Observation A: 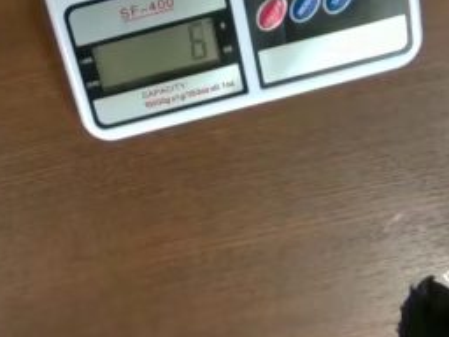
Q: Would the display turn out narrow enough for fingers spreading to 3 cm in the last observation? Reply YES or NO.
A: YES.
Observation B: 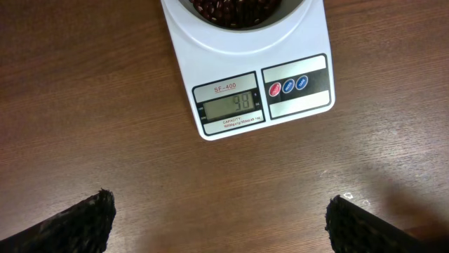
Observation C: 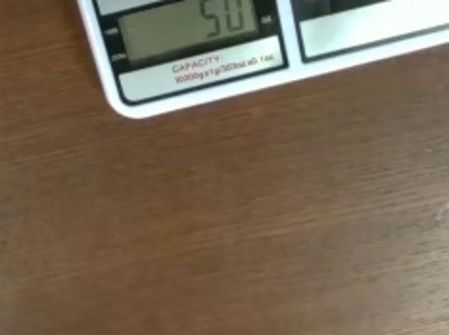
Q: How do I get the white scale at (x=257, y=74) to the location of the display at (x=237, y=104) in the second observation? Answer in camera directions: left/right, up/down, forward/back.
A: 2.0 cm left, 3.0 cm down and 0.8 cm forward.
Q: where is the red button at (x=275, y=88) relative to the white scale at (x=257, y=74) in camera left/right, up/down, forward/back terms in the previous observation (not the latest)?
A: 1.9 cm right, 1.4 cm down and 0.5 cm forward.
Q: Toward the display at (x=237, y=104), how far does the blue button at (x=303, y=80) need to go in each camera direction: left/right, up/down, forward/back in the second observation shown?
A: 6.9 cm left, 2.5 cm down and 0.5 cm forward.
